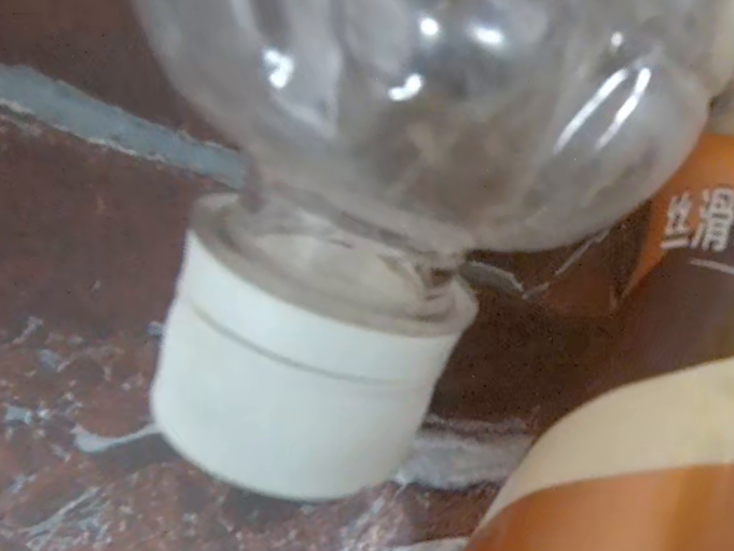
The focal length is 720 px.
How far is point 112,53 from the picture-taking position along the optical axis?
0.417 ft

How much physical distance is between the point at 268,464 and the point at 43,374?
0.229 ft

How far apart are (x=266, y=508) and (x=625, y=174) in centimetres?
9.0

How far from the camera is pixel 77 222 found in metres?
0.134

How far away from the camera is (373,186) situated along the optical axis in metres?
0.070

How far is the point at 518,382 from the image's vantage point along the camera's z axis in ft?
0.388

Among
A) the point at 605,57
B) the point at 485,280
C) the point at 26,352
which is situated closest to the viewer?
the point at 605,57

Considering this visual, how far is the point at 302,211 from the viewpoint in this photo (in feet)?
0.251

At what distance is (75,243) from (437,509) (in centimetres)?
7.0

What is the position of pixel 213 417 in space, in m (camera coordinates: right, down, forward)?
(-0.014, 0.014, 0.083)

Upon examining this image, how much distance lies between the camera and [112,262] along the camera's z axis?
133 millimetres

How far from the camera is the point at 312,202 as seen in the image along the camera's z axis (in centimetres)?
7.5

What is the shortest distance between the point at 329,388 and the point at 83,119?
0.232 feet

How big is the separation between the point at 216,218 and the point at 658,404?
5.1 cm

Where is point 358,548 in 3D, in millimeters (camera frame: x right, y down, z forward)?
(0, 44, 131)

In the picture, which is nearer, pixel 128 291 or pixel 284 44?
pixel 284 44

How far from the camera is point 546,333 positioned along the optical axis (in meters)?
0.116

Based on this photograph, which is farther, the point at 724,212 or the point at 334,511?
the point at 334,511

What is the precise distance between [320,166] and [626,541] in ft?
0.153

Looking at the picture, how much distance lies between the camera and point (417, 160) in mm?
67

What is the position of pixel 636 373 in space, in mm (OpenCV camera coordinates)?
(31, 11, 79)

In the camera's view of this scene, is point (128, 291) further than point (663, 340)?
Yes

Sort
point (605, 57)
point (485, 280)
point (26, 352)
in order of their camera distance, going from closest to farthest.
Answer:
1. point (605, 57)
2. point (485, 280)
3. point (26, 352)
